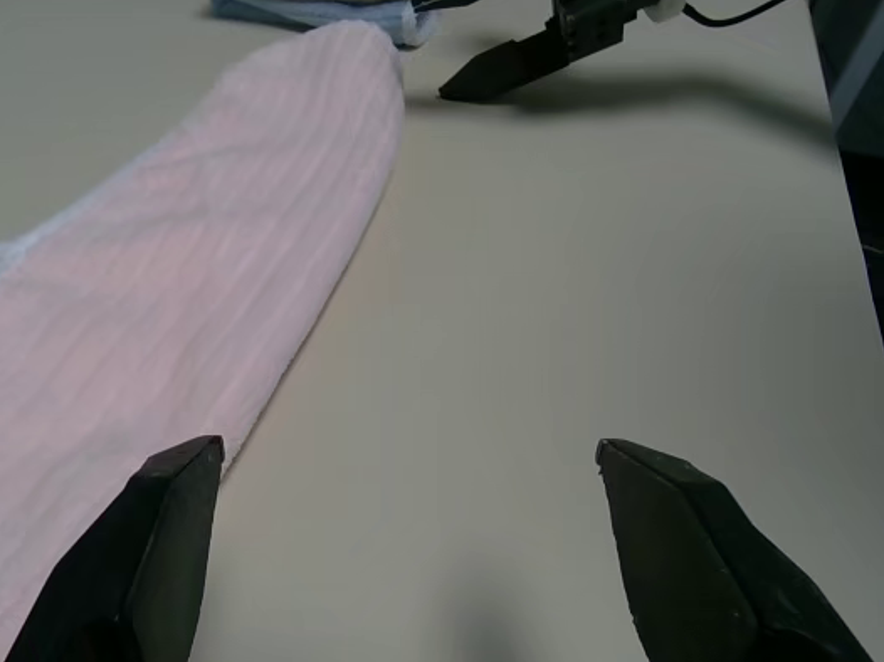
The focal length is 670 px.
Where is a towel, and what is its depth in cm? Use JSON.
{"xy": [409, 27], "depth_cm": 46.3}
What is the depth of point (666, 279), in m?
0.289
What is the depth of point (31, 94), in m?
0.384
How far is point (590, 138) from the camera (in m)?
0.380
